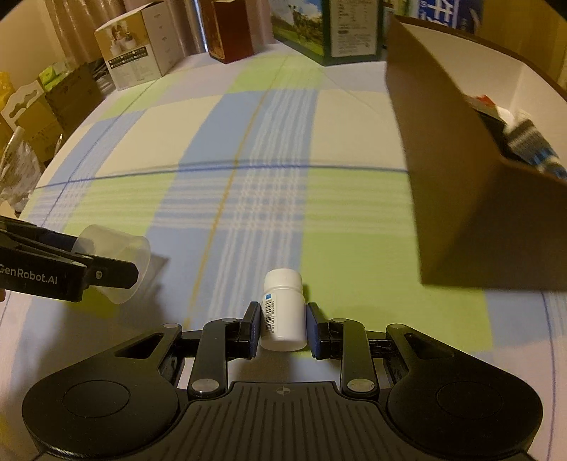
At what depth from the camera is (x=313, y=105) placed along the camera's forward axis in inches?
12.01

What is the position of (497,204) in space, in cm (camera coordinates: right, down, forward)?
(9.5, -1.9, 8.8)

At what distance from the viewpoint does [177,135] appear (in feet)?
0.996

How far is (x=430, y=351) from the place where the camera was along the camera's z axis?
0.071m

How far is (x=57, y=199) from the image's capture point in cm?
28.3

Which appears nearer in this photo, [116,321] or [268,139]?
[116,321]

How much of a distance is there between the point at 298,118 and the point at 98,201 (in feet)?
0.852

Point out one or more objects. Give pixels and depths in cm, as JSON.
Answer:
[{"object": "open brown cardboard box", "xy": [456, 184], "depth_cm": 11.6}, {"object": "small white plastic pill bottle", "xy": [284, 308], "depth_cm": 13.1}]

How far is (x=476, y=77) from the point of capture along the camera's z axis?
264 mm

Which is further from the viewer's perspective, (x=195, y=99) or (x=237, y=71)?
(x=237, y=71)

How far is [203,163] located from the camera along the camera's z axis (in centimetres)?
26.5

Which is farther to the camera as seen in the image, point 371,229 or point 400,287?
point 371,229

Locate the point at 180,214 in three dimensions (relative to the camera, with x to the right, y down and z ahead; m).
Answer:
(-0.094, -0.029, 0.231)

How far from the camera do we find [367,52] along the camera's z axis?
1.200ft

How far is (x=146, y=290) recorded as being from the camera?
191mm

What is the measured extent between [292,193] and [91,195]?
0.834 ft

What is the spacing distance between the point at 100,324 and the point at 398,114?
0.373 meters

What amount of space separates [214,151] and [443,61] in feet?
1.164
